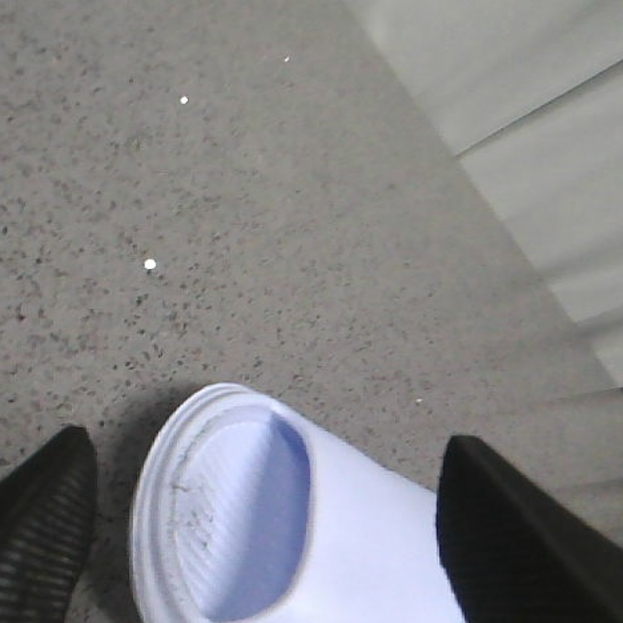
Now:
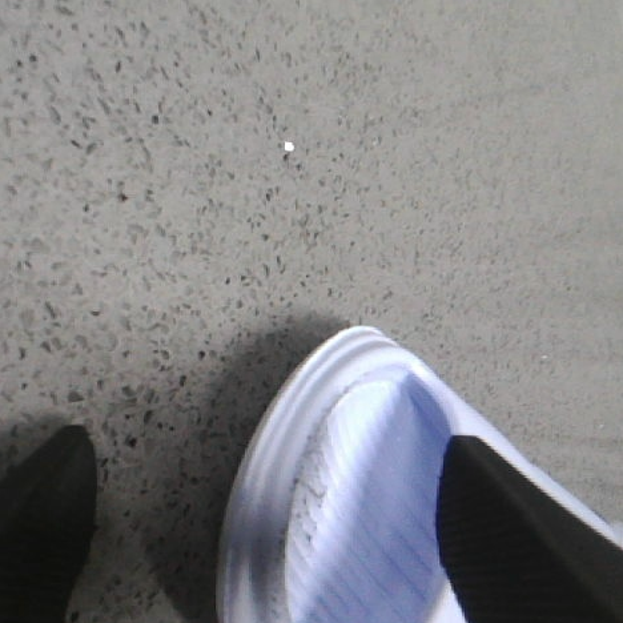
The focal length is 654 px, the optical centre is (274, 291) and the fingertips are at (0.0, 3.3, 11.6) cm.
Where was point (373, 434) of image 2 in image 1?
[252, 464]
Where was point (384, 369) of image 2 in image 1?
[244, 409]
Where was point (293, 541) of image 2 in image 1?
[187, 542]
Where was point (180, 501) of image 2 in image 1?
[100, 535]
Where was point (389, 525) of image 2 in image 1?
[281, 537]
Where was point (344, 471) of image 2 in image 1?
[230, 495]
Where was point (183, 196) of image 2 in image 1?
[68, 310]
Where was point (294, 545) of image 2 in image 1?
[189, 546]
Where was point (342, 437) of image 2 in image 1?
[222, 466]
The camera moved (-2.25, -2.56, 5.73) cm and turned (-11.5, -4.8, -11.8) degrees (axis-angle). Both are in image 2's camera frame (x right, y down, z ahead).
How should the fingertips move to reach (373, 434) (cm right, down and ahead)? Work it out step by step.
In image 1: (252, 464)
Lens distortion: small
With the camera's turn undone = (252, 464) rotated by (11.5, 4.8, 11.8) degrees = (286, 327)
Disparity in y = 327 − 434 = -107 px
Pixels from centre = 327 − 291 = 36 px
Depth = (focal length × move down − pixels from centre × move ahead) / disparity = (654 × (-2.56) − 36 × 5.73) / (-107) = (-1674.24 − 206.28) / (-107) = -1880.52 / (-107) = 17.6 cm
Right of the camera = (x − centre x) × depth / focal length = (373 − 274) × 17.6 / 654 = 2.7 cm
Down from the camera = (y − centre y) × depth / focal length = (434 − 291) × 17.6 / 654 = 3.8 cm
From the fingertips = (right, down, depth) − fingertips = (2.7, 3.8, 17.6) − (0.0, 3.3, 11.6) = (2.7, 0.5, 6.0) cm
Between the fingers? no
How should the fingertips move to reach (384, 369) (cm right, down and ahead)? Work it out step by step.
In image 1: (244, 409)
Lens distortion: small
With the camera's turn undone = (244, 409) rotated by (11.5, 4.8, 11.8) degrees = (289, 274)
Disparity in x = 289 − 384 = -95 px
Pixels from centre = 289 − 274 = 15 px
Depth = (focal length × move right − pixels from centre × move ahead) / disparity = (654 × (-2.25) − 15 × 5.73) / (-95) = (-1471.5 − 85.95) / (-95) = -1557.45 / (-95) = 16.4 cm
Right of the camera = (x − centre x) × depth / focal length = (384 − 274) × 16.4 / 654 = 2.8 cm
Down from the camera = (y − centre y) × depth / focal length = (369 − 291) × 16.4 / 654 = 2.0 cm
From the fingertips = (right, down, depth) − fingertips = (2.8, 2.0, 16.4) − (0.0, 3.3, 11.6) = (2.8, -1.3, 4.8) cm
Between the fingers? no
